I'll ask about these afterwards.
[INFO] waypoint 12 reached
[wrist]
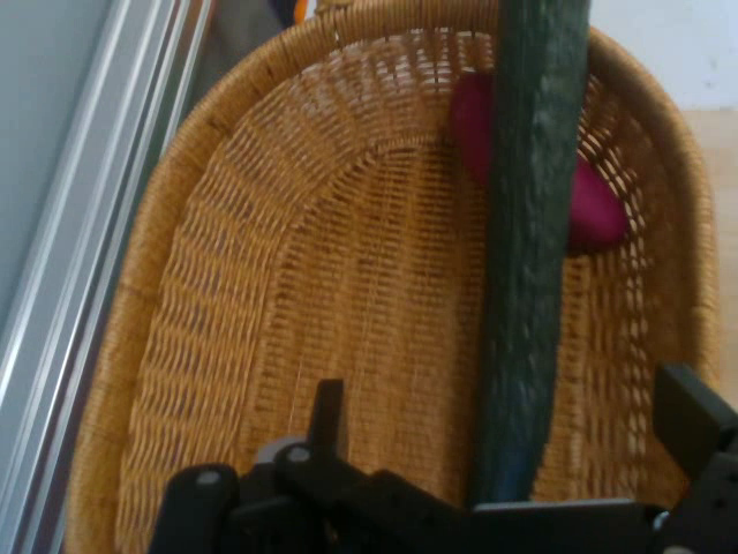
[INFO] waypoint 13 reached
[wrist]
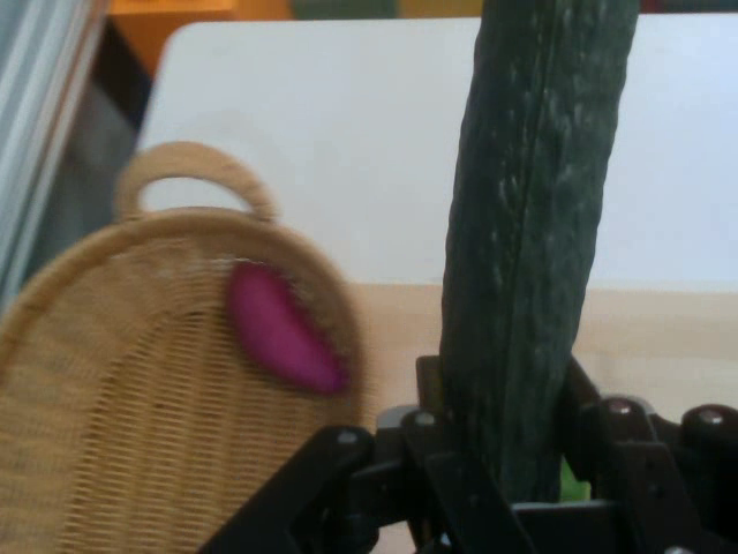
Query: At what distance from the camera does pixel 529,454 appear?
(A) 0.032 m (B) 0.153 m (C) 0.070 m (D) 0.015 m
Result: (B) 0.153 m
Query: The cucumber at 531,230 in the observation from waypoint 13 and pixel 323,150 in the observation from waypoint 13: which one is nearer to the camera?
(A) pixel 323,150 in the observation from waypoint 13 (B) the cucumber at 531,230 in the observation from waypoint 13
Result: (B) the cucumber at 531,230 in the observation from waypoint 13
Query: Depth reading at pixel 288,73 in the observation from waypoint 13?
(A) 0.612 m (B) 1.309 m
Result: (A) 0.612 m
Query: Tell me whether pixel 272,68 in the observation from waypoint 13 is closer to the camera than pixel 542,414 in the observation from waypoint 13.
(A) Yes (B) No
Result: (B) No
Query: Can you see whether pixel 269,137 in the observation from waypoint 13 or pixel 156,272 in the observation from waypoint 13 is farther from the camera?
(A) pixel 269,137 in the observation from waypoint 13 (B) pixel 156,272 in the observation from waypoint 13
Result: (A) pixel 269,137 in the observation from waypoint 13
